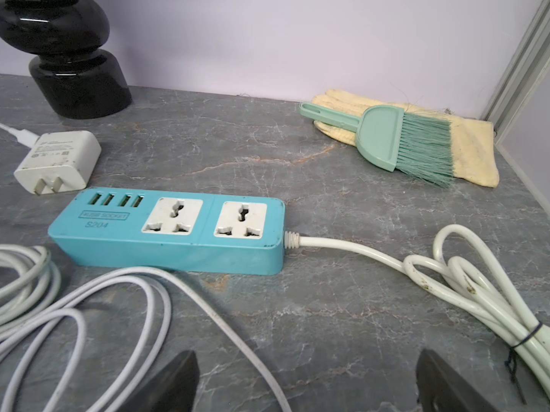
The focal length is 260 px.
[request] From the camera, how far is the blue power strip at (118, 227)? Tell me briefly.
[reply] Close to 17.9cm.
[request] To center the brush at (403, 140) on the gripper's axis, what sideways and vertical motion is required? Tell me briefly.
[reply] Shift 11.8cm to the right and 3.5cm up.
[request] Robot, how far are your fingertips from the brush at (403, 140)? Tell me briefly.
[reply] The fingertips are 28.3cm from the brush at (403, 140).
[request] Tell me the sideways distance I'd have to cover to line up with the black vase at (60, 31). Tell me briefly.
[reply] Roughly 26.0cm to the left.
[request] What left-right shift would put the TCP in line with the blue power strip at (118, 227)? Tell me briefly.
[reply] It comes to 13.0cm to the left.
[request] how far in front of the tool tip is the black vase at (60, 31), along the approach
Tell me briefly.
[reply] Approx. 26.3cm.
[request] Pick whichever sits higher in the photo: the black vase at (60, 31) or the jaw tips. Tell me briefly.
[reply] In the photo, the black vase at (60, 31) appears higher than the jaw tips.
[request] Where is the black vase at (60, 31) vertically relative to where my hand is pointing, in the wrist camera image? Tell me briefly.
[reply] Around 13.8cm up, I think.
